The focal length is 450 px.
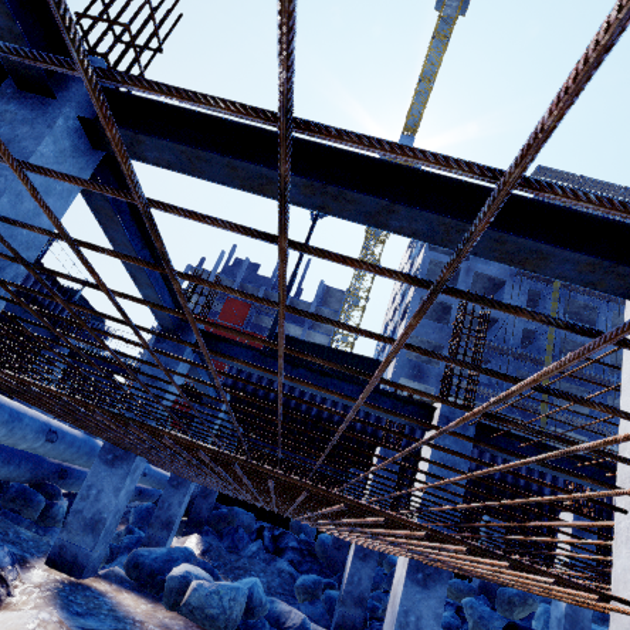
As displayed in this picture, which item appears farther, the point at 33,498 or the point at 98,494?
the point at 33,498

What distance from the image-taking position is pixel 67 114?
3.31 metres

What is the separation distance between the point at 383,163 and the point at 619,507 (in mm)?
2702

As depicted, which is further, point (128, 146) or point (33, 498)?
point (33, 498)

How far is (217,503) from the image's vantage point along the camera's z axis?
59.0 feet

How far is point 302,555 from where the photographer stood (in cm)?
1586

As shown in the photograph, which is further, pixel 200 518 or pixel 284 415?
pixel 284 415

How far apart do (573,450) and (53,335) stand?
531 inches

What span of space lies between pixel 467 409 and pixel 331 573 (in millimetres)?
15483

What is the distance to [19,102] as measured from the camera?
10.8ft

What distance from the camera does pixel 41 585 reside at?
221 inches

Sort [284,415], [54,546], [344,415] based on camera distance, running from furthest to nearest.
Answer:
[284,415] → [54,546] → [344,415]

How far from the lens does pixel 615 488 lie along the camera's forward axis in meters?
2.53

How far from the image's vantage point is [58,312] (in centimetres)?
1957

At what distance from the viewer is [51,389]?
277 centimetres

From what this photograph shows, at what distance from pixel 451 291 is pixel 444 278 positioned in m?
0.15

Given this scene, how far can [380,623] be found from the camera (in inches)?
501

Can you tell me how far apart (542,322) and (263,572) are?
46.8 ft

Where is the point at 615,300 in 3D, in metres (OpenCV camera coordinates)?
(25.60, -1.28, 41.57)

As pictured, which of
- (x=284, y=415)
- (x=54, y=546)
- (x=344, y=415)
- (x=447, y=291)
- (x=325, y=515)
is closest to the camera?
(x=447, y=291)

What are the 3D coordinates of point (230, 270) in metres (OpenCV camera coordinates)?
(-13.95, -7.29, 72.82)

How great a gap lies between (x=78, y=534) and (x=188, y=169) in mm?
5837

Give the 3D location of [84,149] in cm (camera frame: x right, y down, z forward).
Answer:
(-191, -137, 361)
